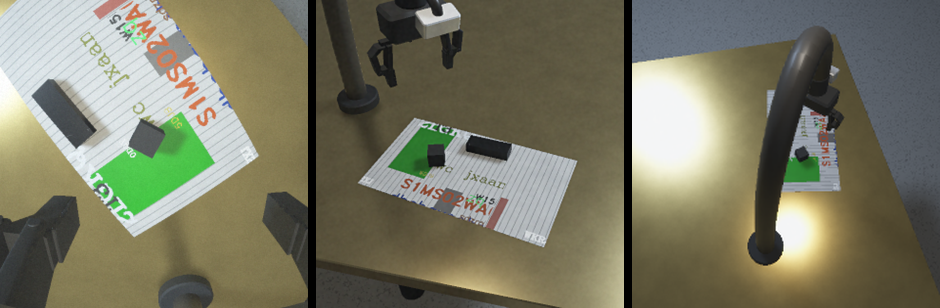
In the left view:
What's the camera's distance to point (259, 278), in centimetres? It's 36.9 cm away.
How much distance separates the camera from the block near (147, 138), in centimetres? About 26.2 cm from the camera.
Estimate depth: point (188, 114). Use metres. It's roughly 0.286 m from the lens.
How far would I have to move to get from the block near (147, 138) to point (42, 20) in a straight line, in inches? My estimate is 7.5 in.
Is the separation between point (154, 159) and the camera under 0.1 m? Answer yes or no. No
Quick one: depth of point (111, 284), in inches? Looks like 14.0 in.
